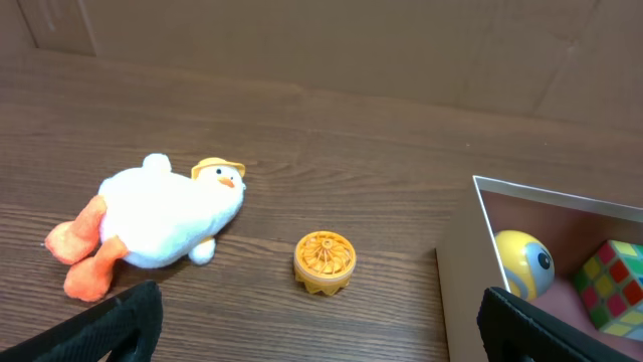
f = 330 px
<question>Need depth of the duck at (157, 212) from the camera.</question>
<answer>The duck at (157, 212) sits about 9.3 in away.</answer>
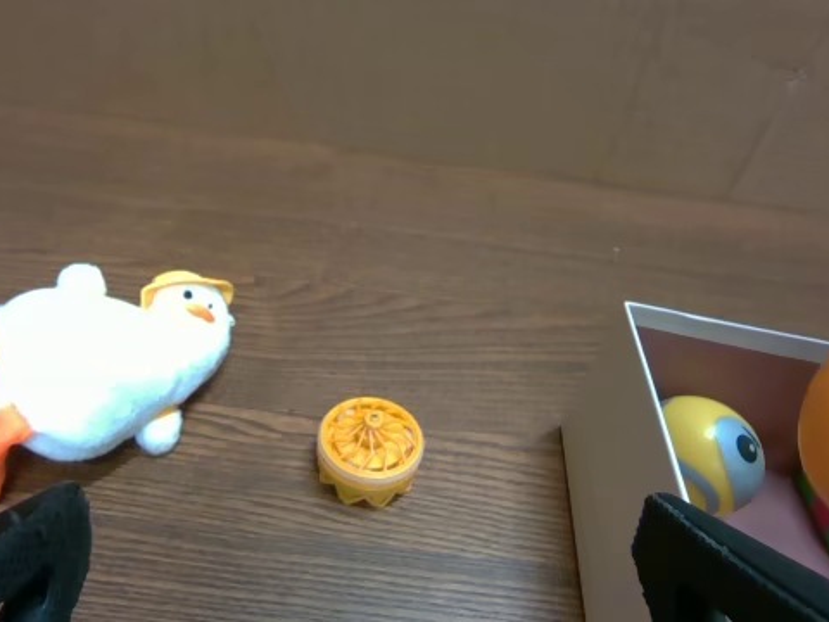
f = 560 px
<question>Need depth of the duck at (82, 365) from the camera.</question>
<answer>The duck at (82, 365) sits about 9.3 in away.</answer>
